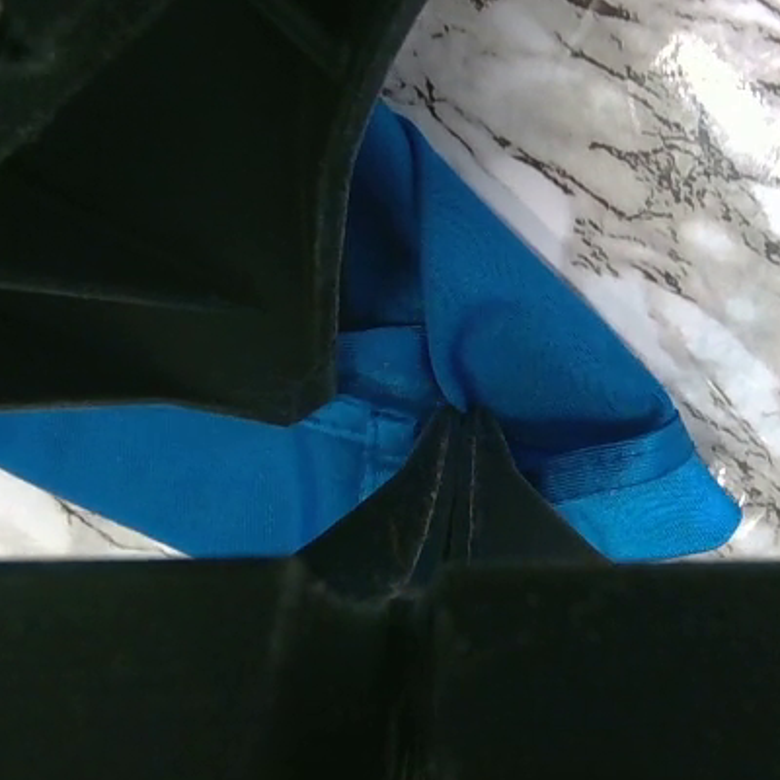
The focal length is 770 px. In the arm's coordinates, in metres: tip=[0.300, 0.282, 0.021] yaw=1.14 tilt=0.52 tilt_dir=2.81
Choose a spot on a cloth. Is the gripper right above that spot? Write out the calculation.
Cloth: pixel (455, 314)
Spot straight below the gripper: (468, 412)
Error right in the picture ≈ -0.001 m
Error up in the picture ≈ 0.025 m
Picture right, in the arm's axes = (cos(yaw), sin(yaw)) = (cos(1.14), sin(1.14)) = (0.418, 0.909)
Picture up, in the arm's axes = (-sin(yaw), cos(yaw)) = (-0.909, 0.418)
Move = error right × picture right + error up × picture up = -0.001 × (0.418, 0.909) + 0.025 × (-0.909, 0.418) = (-0.023, 0.010) m
Target = tip + move = (0.300, 0.282) + (-0.023, 0.010) = (0.277, 0.292) m
Distance to move = √((-0.023)² + 0.010²) = 0.025 m
Lined up (within 0.02 m)? 0.025 ≥ 0.02, so no
